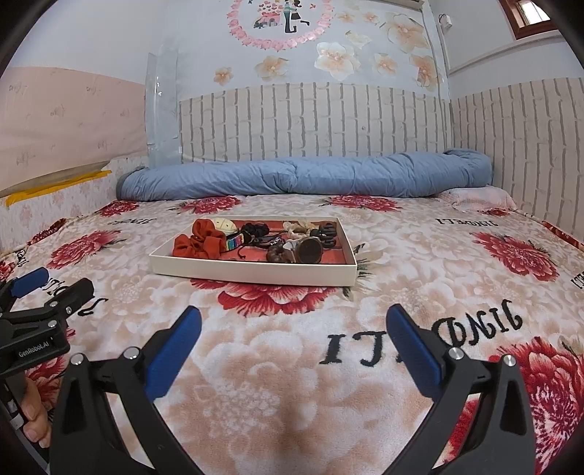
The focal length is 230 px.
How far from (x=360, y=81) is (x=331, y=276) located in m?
1.324

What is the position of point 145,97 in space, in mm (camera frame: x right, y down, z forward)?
(-1007, -970, 1052)

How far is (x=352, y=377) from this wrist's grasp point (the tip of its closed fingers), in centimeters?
10.4

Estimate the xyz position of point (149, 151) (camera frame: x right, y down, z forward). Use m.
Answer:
(-0.984, -0.606, 1.228)

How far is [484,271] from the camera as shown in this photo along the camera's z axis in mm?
292

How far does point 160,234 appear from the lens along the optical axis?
20.20 inches

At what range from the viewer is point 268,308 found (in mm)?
268

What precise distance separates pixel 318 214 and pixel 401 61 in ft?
4.253

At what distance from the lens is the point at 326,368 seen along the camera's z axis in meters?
0.177

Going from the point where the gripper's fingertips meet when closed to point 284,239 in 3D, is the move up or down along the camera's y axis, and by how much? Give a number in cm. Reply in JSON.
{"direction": "up", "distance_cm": 3.8}

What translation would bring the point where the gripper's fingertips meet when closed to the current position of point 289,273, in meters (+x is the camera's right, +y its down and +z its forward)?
(-0.005, 0.010, 0.176)

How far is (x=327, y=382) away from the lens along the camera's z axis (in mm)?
162

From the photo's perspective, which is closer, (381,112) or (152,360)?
(152,360)

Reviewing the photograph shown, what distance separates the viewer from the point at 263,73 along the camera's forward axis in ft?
3.604

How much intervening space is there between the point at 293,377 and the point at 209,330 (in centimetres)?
10.9

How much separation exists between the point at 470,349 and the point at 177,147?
1651 mm

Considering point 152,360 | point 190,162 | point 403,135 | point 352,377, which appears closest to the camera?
point 152,360

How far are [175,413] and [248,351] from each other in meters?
0.098

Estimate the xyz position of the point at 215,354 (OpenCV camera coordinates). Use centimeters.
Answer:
(-7.7, 11.3, 19.2)

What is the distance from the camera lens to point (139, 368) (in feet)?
0.185

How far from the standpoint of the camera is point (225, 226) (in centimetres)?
45.8

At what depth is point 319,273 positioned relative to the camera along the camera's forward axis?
302 millimetres

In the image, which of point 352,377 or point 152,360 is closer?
point 152,360

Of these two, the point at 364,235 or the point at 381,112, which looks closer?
the point at 364,235

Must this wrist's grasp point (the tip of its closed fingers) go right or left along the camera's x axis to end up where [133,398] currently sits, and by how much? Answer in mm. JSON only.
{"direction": "left", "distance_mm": 48}

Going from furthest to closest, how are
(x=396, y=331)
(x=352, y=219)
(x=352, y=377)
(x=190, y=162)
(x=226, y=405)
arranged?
(x=190, y=162) → (x=352, y=219) → (x=352, y=377) → (x=226, y=405) → (x=396, y=331)

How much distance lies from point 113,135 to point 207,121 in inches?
24.21
